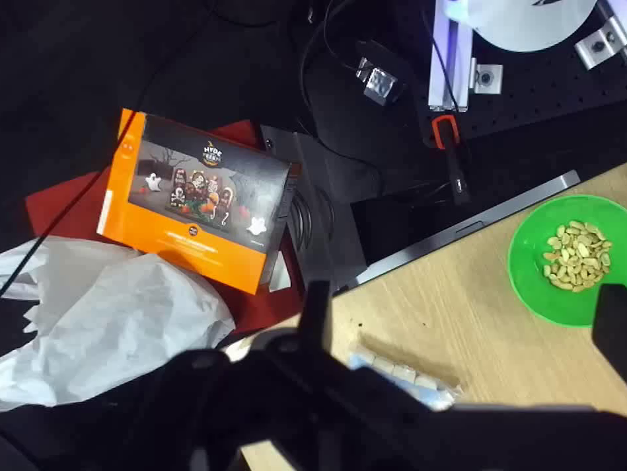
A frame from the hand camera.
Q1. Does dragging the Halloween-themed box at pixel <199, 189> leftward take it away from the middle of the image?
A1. yes

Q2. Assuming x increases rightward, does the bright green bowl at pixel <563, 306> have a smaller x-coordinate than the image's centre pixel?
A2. no

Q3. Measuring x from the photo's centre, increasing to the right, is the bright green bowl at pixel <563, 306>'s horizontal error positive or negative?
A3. positive

